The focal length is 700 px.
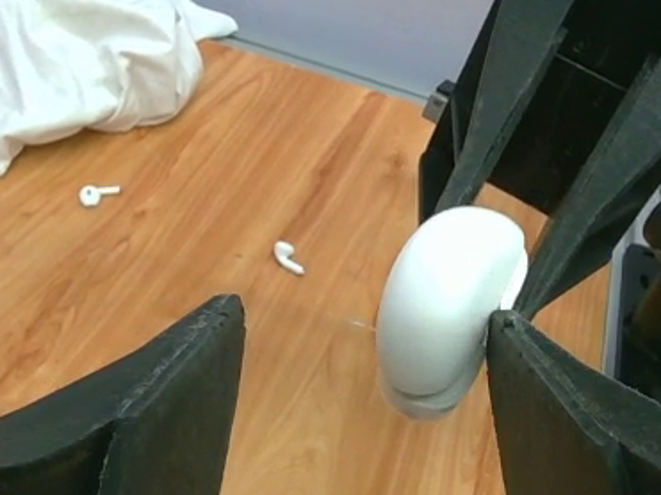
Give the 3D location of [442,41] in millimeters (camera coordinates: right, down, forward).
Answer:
(124, -228, 760)

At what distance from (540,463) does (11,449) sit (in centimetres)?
6.8

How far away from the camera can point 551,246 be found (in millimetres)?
168

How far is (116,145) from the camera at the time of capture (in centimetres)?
60.6

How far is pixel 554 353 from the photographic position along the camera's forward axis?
4.34 inches

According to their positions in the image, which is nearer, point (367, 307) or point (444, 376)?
point (444, 376)

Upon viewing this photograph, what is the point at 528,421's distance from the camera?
10.5 cm

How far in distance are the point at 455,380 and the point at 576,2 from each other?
10.7 cm

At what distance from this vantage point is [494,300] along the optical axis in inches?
5.75

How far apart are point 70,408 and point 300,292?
430 mm

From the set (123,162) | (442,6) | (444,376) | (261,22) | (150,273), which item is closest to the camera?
(444,376)

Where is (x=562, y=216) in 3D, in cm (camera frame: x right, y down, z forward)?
(5.8, -0.8, 17.0)

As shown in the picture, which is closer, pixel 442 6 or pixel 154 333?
pixel 154 333

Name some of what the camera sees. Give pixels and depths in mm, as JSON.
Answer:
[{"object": "white charging case", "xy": [449, 305], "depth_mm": 142}]

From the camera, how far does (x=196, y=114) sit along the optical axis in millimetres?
651

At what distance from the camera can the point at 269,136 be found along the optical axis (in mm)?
640

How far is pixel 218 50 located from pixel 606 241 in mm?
594

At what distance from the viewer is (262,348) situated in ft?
1.57
